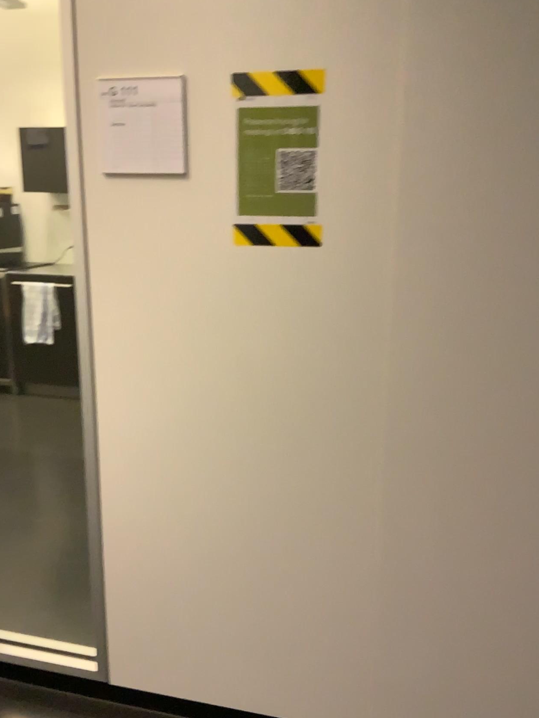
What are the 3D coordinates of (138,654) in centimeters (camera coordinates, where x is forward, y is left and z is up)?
(196, 37, -83)

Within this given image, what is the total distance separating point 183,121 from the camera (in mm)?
1564

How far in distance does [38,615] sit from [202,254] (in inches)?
58.8

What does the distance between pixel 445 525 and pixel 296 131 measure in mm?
960

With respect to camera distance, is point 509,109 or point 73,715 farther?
point 73,715

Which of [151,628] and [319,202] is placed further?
[151,628]

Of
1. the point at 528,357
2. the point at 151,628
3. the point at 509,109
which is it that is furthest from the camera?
the point at 151,628

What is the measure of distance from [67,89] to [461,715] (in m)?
1.80

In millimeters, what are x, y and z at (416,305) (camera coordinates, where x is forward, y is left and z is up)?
(1520, -323, 117)

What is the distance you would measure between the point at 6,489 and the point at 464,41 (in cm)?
187

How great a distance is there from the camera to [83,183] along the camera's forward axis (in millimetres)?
1680

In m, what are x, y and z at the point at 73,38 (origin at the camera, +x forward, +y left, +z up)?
(1.60, 0.45, 0.75)

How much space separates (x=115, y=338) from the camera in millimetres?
1739

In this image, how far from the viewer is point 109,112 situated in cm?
161

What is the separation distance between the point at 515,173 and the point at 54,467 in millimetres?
2971

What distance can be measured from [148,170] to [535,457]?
3.60ft

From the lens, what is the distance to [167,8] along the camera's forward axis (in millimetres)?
1518

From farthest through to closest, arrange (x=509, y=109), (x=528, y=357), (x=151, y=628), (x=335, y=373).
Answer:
1. (x=151, y=628)
2. (x=335, y=373)
3. (x=528, y=357)
4. (x=509, y=109)

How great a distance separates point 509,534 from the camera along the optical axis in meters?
1.58

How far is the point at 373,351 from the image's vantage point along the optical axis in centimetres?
157

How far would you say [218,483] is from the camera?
1.76m

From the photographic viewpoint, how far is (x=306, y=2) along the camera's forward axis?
4.71 feet

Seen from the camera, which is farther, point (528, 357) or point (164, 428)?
point (164, 428)
